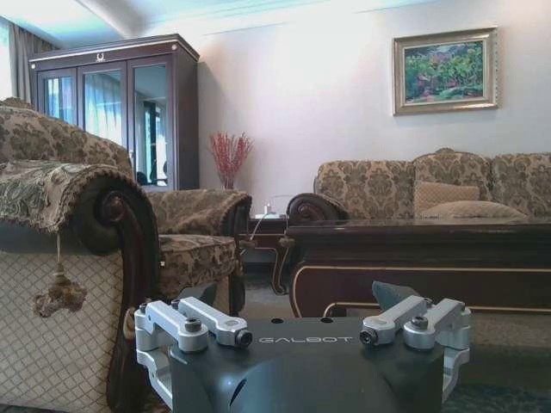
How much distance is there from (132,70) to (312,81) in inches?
62.12

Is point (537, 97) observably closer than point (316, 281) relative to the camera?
No

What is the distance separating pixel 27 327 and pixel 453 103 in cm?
305.5

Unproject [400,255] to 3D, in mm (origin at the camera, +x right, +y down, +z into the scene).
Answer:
(302, 110, 830)

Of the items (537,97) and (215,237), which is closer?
(215,237)

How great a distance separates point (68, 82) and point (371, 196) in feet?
9.450

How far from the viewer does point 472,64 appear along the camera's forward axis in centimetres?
272.9

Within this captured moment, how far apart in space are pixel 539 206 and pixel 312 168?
5.492ft

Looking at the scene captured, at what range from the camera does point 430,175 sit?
8.327ft

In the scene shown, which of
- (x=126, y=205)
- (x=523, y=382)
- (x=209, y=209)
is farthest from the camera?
(x=209, y=209)

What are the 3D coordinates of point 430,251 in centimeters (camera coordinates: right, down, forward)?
(36.9, 9.7, 81.2)

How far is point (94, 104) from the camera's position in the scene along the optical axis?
10.023 ft

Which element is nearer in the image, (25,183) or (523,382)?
(25,183)

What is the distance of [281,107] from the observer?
3.074 meters

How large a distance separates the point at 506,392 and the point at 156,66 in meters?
3.105

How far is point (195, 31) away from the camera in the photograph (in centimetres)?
326.3

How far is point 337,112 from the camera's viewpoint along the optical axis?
2970 mm

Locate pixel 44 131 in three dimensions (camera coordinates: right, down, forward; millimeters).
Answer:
(-923, -318, 1340)

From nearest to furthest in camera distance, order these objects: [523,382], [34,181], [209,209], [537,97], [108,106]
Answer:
[34,181], [523,382], [209,209], [537,97], [108,106]

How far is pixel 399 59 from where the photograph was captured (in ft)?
9.349

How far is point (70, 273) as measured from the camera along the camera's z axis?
2.864 feet

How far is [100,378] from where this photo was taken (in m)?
0.818

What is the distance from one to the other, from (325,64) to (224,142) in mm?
1134
